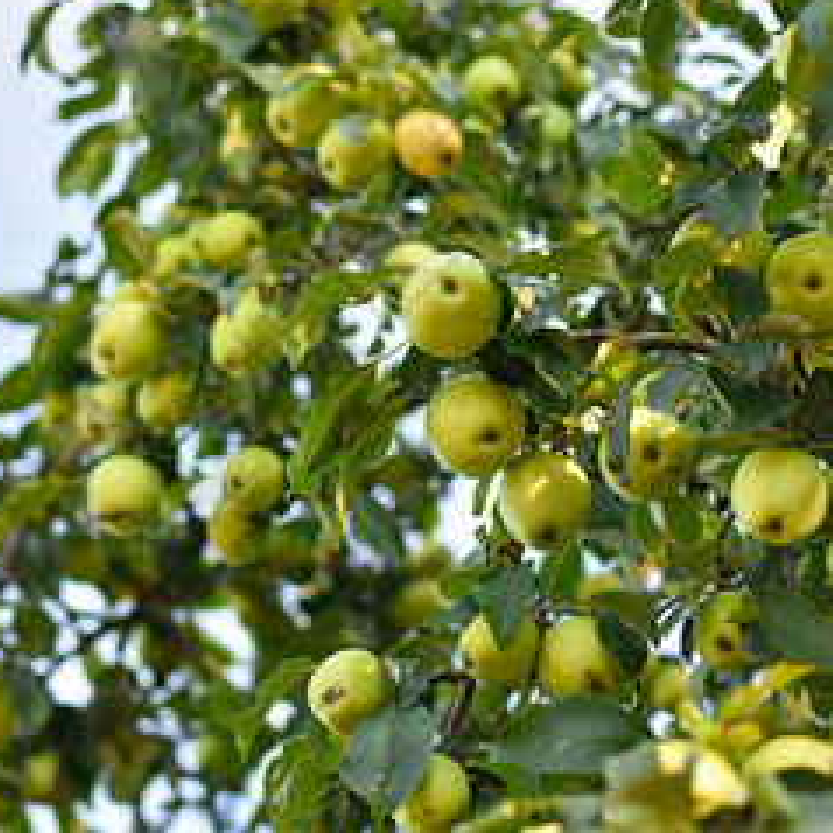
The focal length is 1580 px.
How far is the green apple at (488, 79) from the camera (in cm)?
418.8
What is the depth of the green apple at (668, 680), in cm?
317.6
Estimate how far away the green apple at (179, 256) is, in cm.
372.7
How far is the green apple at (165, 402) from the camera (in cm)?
363.7
